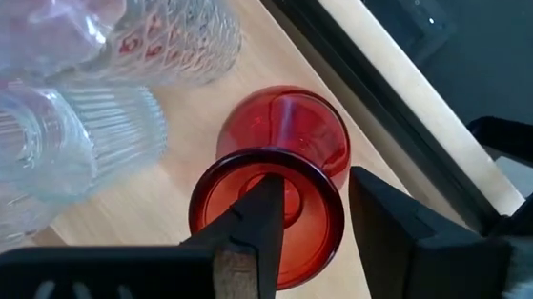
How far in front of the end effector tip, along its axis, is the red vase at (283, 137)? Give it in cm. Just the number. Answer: 1.1
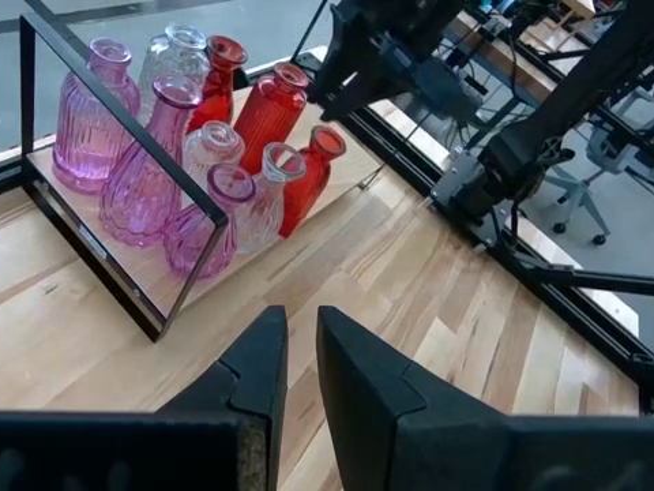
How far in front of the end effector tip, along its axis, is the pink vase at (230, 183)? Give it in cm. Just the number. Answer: 21.8
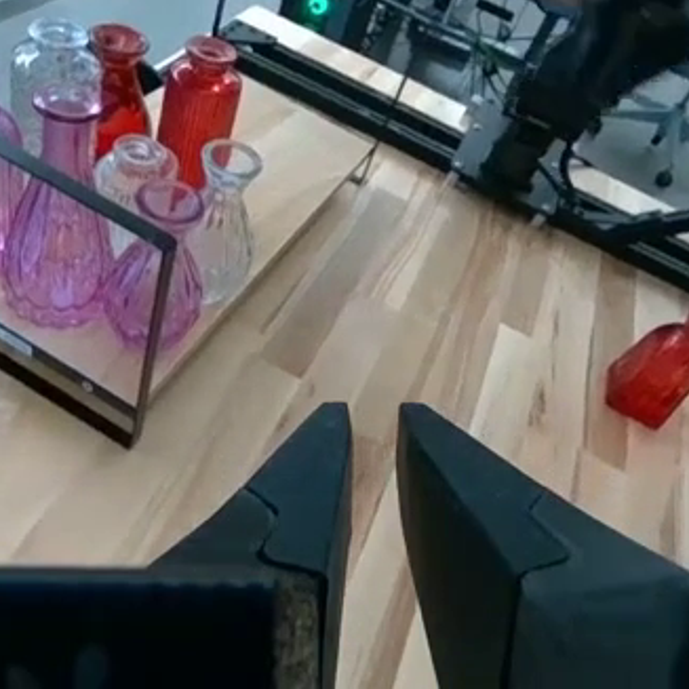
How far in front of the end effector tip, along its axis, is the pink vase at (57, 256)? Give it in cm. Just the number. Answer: 29.1
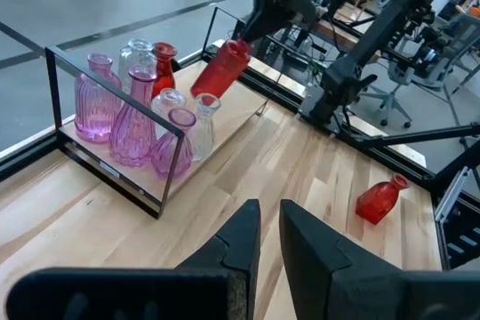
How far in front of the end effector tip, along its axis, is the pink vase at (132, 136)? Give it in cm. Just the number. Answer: 29.5
